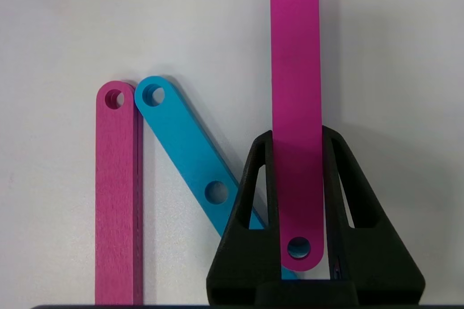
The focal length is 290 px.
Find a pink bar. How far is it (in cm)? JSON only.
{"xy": [294, 1], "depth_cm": 11.0}
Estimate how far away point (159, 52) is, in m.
0.133
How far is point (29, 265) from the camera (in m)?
0.135
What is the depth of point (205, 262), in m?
0.128
